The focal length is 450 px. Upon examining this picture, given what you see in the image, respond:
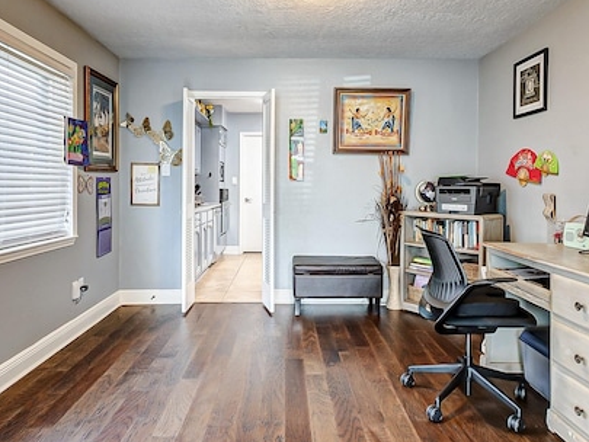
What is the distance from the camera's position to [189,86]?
4459mm

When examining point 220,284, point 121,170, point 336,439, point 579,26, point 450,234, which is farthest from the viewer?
point 220,284

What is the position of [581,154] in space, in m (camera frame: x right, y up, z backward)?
(1.79, 0.41, -2.56)

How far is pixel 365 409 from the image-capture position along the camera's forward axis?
237 cm

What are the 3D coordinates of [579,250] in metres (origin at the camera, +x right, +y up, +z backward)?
(1.61, -0.17, -2.35)

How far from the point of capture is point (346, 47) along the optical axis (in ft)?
12.6

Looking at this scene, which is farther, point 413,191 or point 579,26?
point 413,191

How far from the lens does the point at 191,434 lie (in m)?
2.24

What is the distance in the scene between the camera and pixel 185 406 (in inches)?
98.7

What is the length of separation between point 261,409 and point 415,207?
254 cm

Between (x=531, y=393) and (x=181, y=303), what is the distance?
3.20 m

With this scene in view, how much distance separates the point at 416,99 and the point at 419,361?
248 cm

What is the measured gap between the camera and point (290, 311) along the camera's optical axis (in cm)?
424

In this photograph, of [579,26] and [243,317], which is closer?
[579,26]

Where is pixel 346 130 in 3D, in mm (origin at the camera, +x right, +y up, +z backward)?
(520, 888, -4289)

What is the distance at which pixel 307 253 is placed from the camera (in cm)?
446

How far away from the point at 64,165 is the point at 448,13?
296 centimetres

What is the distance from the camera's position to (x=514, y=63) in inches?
134

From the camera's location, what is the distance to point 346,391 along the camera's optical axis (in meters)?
2.58

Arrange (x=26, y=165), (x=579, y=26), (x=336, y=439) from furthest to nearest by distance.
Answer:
(x=26, y=165), (x=579, y=26), (x=336, y=439)

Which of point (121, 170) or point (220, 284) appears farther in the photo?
point (220, 284)

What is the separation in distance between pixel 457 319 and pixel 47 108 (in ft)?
9.64

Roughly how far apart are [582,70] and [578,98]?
0.17 m
